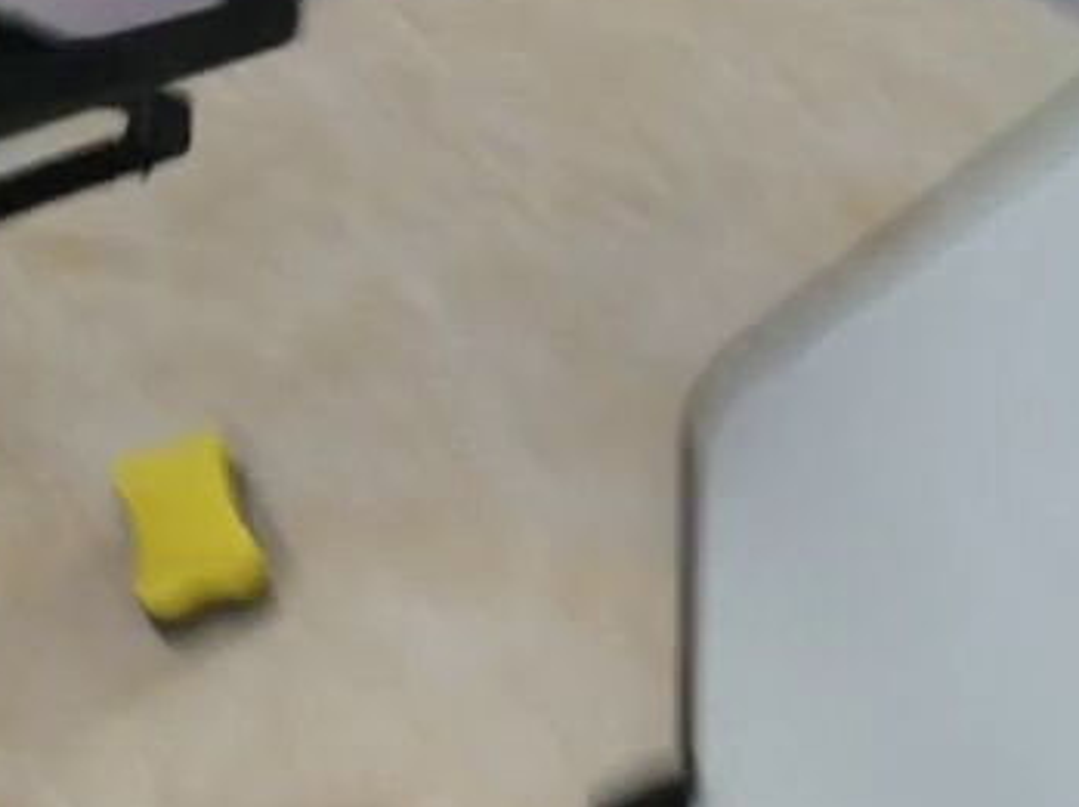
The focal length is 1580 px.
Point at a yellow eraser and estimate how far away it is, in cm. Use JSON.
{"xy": [199, 555], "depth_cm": 47.4}
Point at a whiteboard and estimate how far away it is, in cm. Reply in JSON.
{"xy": [1043, 483], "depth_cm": 33.8}
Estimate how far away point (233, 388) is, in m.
0.555
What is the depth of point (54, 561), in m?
0.512
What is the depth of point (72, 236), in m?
0.634
